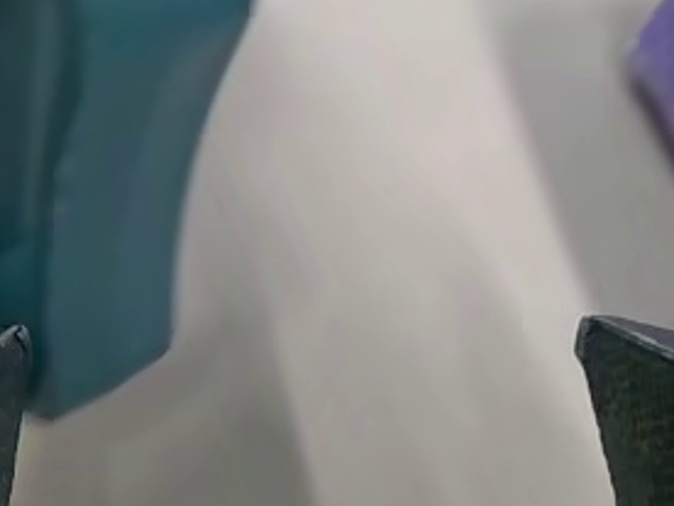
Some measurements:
For this image, determine the depth of point (474, 184).
A) 5 inches
B) 20 inches
C) 12 inches
D) 8 inches
D
Can you tell how far point (643, 130) is from the camera?
A) 9 inches
B) 2 inches
C) 5 inches
D) 3 inches
A
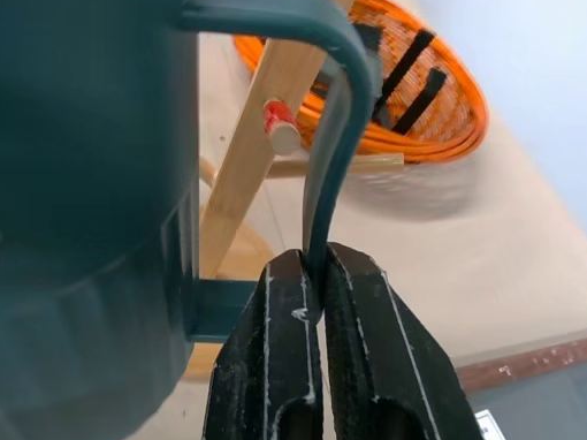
For this image, determine the depth of point (272, 61).
A) 11 inches
B) 3 inches
C) 6 inches
C
Can you tell how far point (479, 92) is from the camera?
A) 8 inches
B) 4 inches
C) 16 inches
D) 31 inches
C
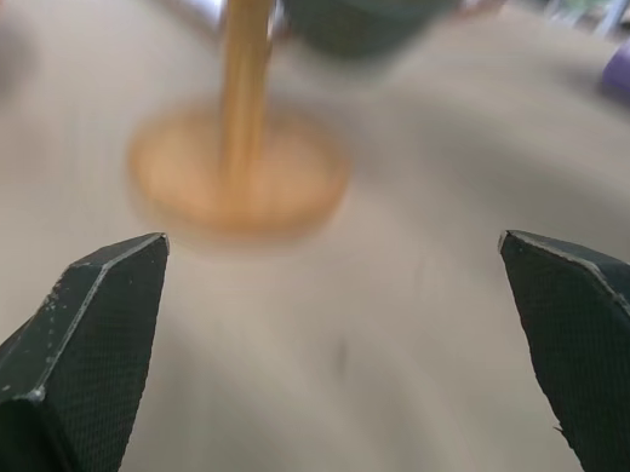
For this image, determine the depth of point (574, 346).
A) 2 inches
B) 1 inch
C) 3 inches
C
Can you tell how far point (131, 334) is from the camera?
A) 6 inches
B) 3 inches
B
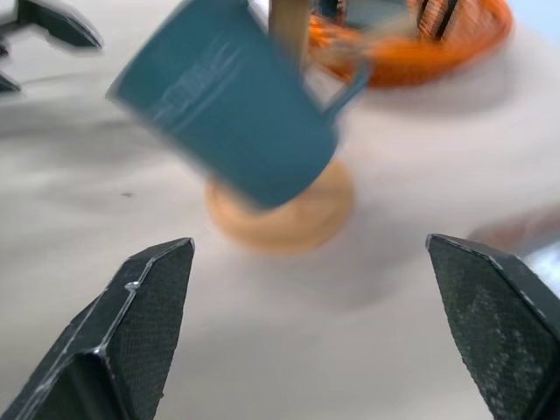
For this image, determine the depth of point (188, 258).
A) 4 inches
B) 3 inches
C) 2 inches
D) 6 inches
A
Can you tell how far point (216, 109) is from the camera?
A) 8 inches
B) 5 inches
B
